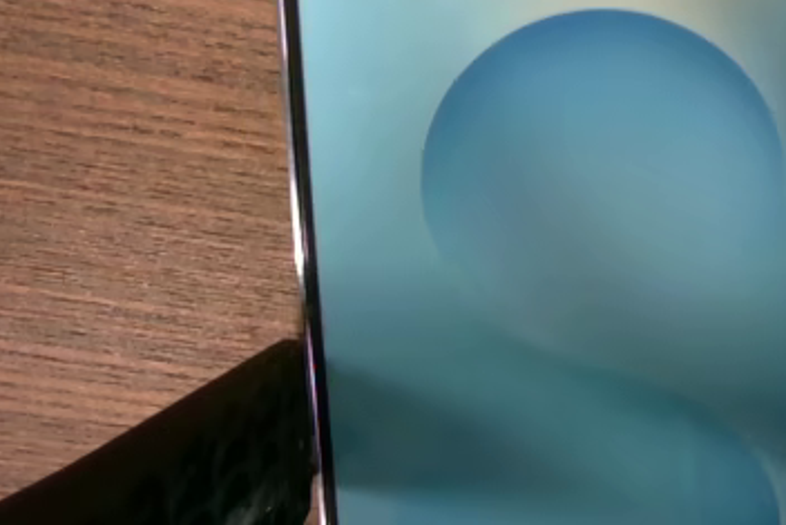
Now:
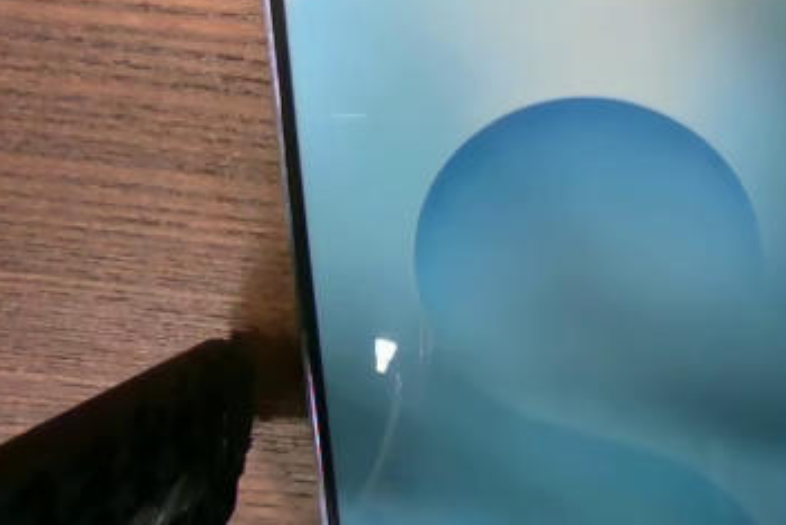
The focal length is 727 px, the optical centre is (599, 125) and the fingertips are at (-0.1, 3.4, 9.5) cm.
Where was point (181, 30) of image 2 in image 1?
out of view
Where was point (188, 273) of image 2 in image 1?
[181, 186]
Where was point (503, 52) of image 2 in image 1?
out of view
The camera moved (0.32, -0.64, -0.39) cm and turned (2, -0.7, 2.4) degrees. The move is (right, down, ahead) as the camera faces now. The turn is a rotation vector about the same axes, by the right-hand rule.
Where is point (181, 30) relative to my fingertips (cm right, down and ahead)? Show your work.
Match in image 1: out of view, so can't triangulate
Depth: about 8.7 cm
Right of the camera = (x - centre x) * depth / focal length = (181 - 599) * 8.7 / 727 = -5.0 cm
Down from the camera = (y - centre y) * depth / focal length = (30 - 125) * 8.7 / 727 = -1.1 cm
From the fingertips = (right, down, depth) - fingertips = (-5.0, -1.1, 8.7) - (-0.1, 3.4, 9.5) = (-4.9, -4.5, -0.8) cm
Is that point where the fingertips would close? no
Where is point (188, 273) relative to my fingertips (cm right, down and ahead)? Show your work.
Match in image 1: (181, 186)
Lens distortion: small
Without the rotation = (181, 186) rotated by (-2, 0.7, -2.4) degrees = (195, 228)
Shift in y = 228 - 273 = -45 px
Pixels from centre = 228 - 125 = 103 px
Depth = (focal length * move down - pixels from centre * move ahead) / shift = (727 * (-0.64) - 103 * (-0.39)) / (-45) = (-465.28 - (-40.17)) / (-45) = -425.11 / (-45) = 9.4 cm
Right of the camera = (x - centre x) * depth / focal length = (188 - 599) * 9.4 / 727 = -5.3 cm
Down from the camera = (y - centre y) * depth / focal length = (273 - 125) * 9.4 / 727 = 1.9 cm
From the fingertips = (right, down, depth) - fingertips = (-5.3, 1.9, 9.4) - (-0.1, 3.4, 9.5) = (-5.2, -1.5, -0.1) cm
Is that point where the fingertips would close? no
